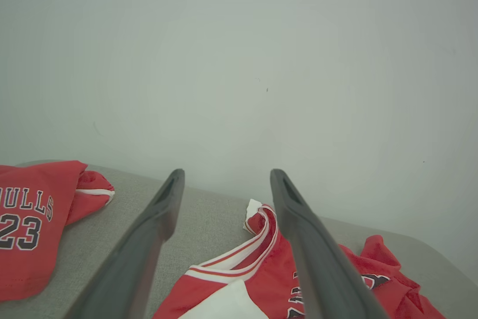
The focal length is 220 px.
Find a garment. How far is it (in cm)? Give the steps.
Position in the image: (11, 205)
Opposite edges: (27, 167), (27, 296)
Size in the image = 296 - 167 = 129 px
Physical size ≈ 12.3 cm
Distance from the camera = focal length * physical size / size in the image = 220 * 12.3 / 129 = 21.0 cm
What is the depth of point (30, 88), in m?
0.51
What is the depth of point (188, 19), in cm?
47.7
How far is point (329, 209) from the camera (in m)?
0.68
